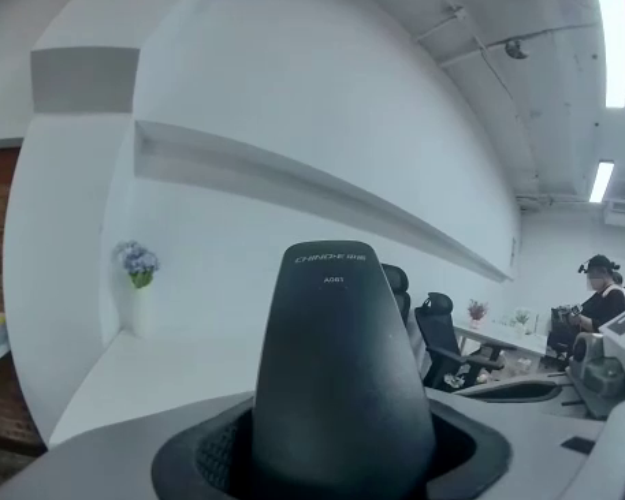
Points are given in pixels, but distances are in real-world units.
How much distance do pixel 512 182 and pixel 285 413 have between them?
460.2 centimetres

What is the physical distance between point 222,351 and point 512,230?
14.696 feet

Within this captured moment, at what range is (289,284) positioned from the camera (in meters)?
0.11

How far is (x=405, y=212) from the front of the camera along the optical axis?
3.894 ft

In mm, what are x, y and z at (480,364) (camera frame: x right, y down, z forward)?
(884, 572, 766)

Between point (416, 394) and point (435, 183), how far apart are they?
1.61 m

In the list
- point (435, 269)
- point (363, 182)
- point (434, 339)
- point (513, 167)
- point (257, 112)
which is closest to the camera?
point (257, 112)

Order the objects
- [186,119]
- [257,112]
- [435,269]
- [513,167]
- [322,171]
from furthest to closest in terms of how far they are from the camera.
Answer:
[513,167]
[435,269]
[322,171]
[257,112]
[186,119]

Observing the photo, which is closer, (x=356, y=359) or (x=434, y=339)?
(x=356, y=359)

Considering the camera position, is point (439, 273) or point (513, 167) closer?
point (439, 273)

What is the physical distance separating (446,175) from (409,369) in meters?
1.80

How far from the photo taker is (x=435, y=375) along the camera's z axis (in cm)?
94.0

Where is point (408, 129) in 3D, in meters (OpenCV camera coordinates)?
(0.581, -0.793, 1.176)

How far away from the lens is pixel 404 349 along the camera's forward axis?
0.07 m

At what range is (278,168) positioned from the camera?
91.7cm

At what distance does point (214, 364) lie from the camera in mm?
716

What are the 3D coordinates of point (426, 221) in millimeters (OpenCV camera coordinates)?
(750, -209, 1272)

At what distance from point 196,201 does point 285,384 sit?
34.51 inches

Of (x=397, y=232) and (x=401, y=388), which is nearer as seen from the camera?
(x=401, y=388)

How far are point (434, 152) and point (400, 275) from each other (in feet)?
3.17

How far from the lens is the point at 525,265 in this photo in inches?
119.66

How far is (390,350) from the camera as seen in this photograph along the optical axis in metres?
0.07

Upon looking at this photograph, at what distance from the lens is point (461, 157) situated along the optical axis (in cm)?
158.4
